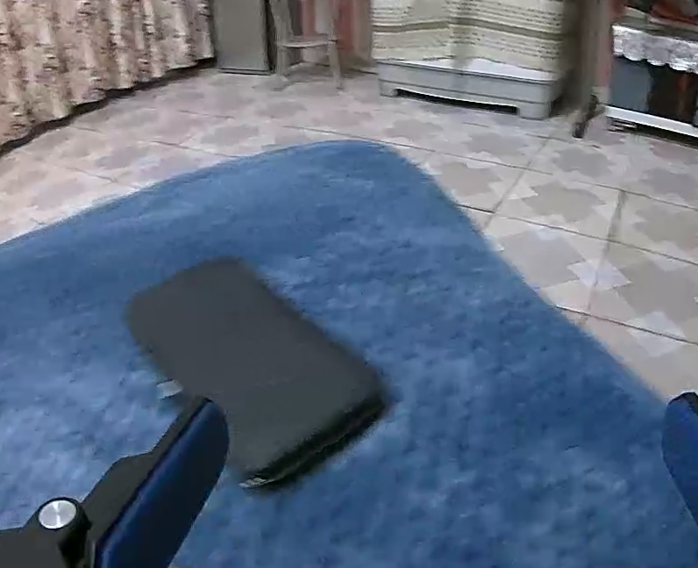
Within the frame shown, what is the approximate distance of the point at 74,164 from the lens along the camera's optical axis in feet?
6.196

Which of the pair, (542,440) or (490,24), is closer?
(542,440)

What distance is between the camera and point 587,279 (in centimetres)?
111.0

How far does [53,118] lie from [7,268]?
94.57 inches

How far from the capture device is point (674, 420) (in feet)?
0.312

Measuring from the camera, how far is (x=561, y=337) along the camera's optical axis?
0.899ft

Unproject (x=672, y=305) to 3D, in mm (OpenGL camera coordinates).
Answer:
(681, -55, -1007)

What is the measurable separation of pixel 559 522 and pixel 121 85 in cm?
287.1

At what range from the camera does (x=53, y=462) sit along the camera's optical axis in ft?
0.765

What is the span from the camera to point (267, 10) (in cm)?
248.5

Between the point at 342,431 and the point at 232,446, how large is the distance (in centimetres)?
4.8

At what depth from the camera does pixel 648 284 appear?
1078 millimetres

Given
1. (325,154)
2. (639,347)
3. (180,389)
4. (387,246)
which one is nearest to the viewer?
(180,389)

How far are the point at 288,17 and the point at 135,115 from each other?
0.891 metres

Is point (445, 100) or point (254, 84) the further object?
point (254, 84)

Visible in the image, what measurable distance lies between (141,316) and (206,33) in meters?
2.922

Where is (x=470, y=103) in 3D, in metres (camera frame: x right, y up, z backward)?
(0.478, 0.731, -2.069)

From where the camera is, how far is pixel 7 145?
221.0cm

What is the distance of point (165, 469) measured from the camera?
88 millimetres

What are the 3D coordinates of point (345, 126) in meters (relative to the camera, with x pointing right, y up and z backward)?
(-0.024, 0.573, -1.939)

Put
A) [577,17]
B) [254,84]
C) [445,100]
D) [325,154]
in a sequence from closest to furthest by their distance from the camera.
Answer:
1. [325,154]
2. [577,17]
3. [445,100]
4. [254,84]

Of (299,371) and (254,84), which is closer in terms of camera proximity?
(299,371)

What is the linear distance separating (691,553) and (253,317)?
236 mm
